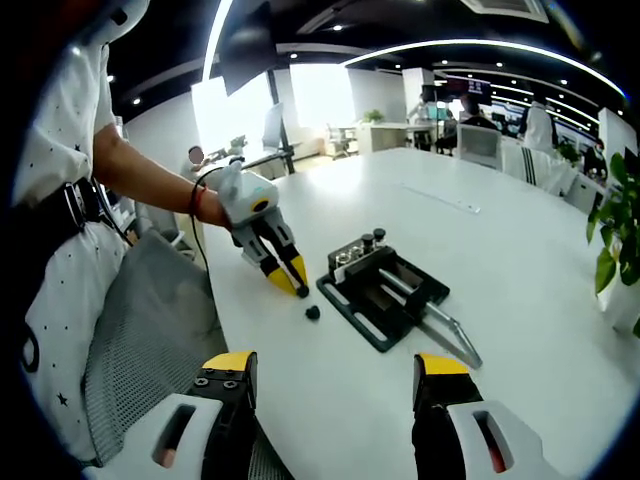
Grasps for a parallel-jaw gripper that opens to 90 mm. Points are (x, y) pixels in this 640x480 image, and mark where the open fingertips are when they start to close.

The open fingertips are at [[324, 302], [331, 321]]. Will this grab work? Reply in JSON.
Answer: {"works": false, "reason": "misses"}

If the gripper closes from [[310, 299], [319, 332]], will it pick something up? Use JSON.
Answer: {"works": true}

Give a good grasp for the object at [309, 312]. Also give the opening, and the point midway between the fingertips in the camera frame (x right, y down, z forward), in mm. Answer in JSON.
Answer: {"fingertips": [[296, 318], [331, 311]], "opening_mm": 48, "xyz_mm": [-22, 81, 276]}

